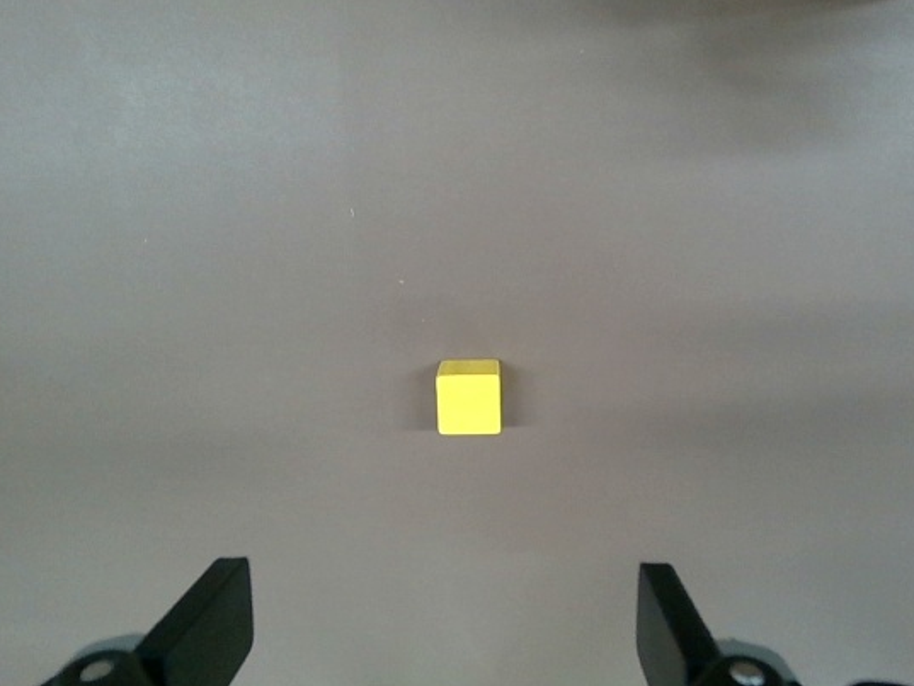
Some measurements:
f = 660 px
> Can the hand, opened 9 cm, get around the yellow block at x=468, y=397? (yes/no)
yes
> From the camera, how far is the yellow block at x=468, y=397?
Maybe 20 in.
